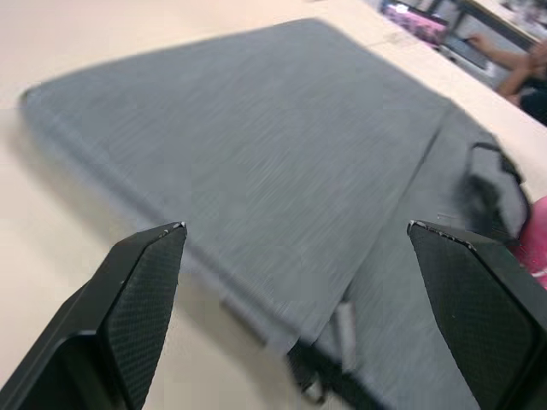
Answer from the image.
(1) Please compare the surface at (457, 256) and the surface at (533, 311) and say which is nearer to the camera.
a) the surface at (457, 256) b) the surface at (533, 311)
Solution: b)
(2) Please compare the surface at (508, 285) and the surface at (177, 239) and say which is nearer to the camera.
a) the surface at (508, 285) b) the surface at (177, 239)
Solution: a)
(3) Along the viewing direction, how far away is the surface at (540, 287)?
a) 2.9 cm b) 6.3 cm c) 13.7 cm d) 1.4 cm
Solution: b)
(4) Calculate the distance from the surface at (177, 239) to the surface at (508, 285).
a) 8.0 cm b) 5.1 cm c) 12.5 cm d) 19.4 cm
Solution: a)
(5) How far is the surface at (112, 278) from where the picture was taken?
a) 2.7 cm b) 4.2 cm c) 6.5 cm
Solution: c)
